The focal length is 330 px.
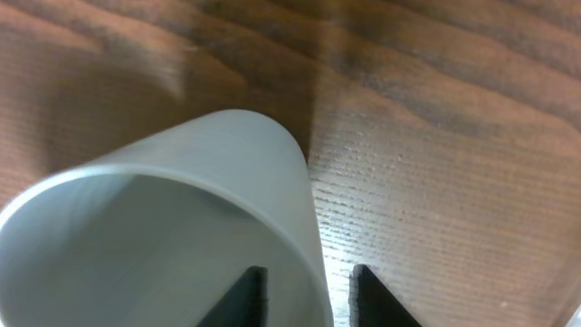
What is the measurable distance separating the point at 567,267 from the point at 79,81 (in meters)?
0.240

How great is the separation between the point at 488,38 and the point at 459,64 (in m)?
0.013

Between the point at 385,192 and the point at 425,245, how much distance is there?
0.036 meters

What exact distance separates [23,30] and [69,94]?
2.8cm

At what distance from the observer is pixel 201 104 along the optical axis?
0.454ft

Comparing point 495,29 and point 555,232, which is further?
point 555,232

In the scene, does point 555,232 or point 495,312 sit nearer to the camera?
point 555,232

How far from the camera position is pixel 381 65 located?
0.126m

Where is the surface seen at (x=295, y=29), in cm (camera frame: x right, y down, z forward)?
(0.2, -5.0, 12.4)

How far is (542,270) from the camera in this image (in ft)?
0.510

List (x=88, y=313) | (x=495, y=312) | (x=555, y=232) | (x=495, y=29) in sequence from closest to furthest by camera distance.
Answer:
(x=88, y=313)
(x=495, y=29)
(x=555, y=232)
(x=495, y=312)

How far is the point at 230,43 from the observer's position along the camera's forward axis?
12.8 centimetres

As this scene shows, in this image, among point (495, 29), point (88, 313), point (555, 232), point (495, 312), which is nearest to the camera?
point (88, 313)

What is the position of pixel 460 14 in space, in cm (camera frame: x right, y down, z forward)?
(6.2, -5.4, 11.6)

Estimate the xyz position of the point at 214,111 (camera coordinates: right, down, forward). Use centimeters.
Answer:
(-3.2, -2.2, 13.9)

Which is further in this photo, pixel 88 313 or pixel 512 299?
pixel 512 299

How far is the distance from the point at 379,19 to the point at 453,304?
146mm

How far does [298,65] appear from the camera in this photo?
5.06 inches

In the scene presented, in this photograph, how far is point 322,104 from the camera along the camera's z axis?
0.439 ft

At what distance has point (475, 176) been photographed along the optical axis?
140 millimetres

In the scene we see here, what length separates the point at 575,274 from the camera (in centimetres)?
15.4

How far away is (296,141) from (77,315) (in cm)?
9.3

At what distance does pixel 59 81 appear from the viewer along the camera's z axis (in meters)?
0.140
